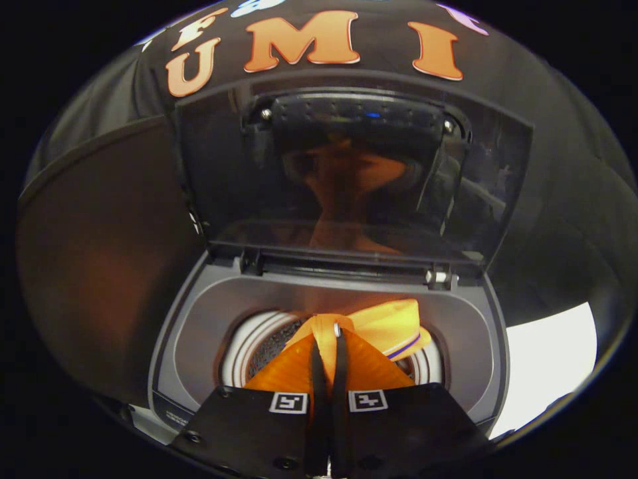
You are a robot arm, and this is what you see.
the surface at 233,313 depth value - 10.4 inches
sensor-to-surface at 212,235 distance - 11.1 inches
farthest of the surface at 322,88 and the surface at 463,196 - the surface at 463,196
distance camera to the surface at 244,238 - 10.8 inches
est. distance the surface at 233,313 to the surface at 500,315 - 14.5 inches
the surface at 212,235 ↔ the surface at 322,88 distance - 10.1 inches
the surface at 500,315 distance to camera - 7.3 inches
